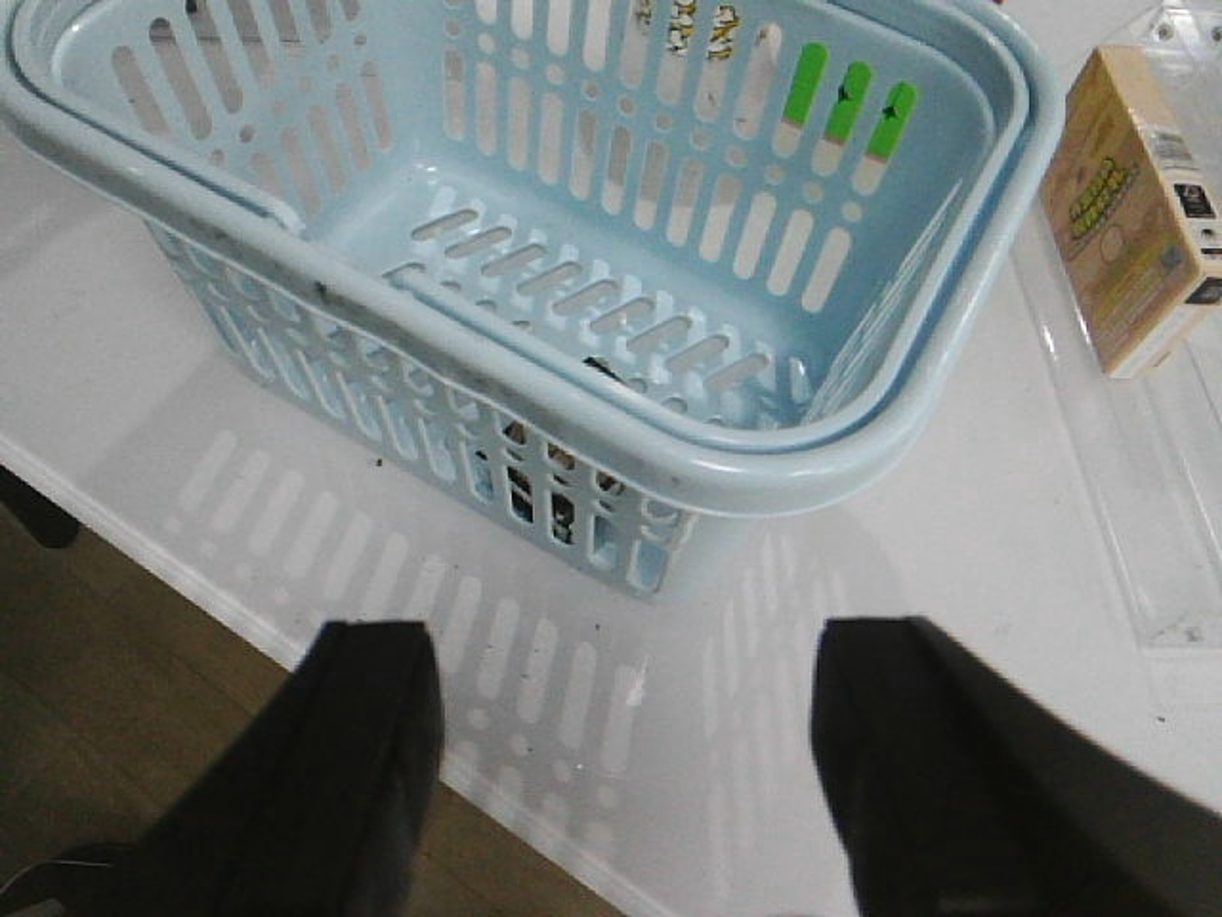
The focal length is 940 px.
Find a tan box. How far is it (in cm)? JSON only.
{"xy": [1138, 211], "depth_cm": 45.7}
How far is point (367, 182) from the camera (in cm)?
49.0
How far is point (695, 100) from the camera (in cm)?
40.8
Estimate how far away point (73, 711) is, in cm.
108.3
